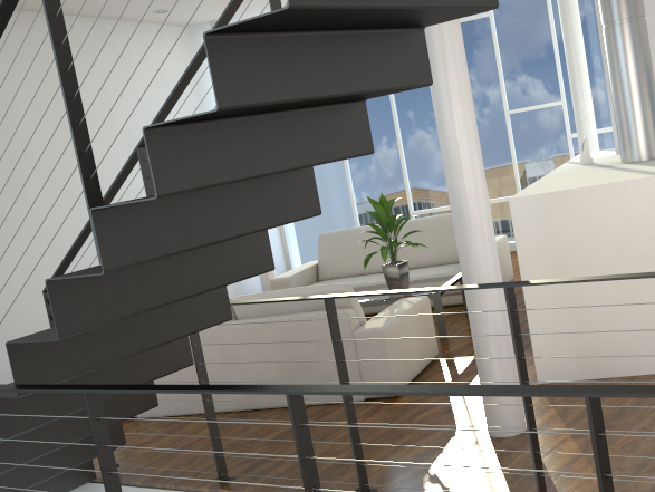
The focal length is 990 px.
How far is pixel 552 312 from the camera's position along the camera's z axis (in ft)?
14.2

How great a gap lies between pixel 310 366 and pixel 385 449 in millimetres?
921

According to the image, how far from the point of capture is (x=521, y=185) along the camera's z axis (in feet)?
28.7

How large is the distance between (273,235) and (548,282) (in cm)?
667

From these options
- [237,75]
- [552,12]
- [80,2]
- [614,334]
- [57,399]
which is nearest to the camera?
[237,75]

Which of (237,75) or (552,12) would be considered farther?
(552,12)

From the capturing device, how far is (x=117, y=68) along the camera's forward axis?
7.34m

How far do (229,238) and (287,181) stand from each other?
0.33m

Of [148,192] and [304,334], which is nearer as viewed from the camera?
[148,192]

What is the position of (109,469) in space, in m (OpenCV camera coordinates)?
(-0.57, 0.59, 2.59)

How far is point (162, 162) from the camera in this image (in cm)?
236

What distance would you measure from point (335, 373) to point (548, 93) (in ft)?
15.4

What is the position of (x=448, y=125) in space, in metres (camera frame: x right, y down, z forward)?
(0.44, -0.44, 3.65)

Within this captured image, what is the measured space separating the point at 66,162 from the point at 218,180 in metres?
4.37

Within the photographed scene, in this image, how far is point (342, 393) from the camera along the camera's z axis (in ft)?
6.68

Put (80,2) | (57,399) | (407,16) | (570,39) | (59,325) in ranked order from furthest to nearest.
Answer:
1. (570,39)
2. (80,2)
3. (57,399)
4. (59,325)
5. (407,16)

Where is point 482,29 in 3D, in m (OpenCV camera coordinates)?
(1.35, -1.88, 8.65)

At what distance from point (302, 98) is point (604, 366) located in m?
2.43

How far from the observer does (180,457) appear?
4.29m

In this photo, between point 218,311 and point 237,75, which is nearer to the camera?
point 237,75

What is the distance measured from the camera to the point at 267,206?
302 cm

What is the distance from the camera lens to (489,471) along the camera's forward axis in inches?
135

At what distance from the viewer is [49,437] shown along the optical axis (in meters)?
3.48
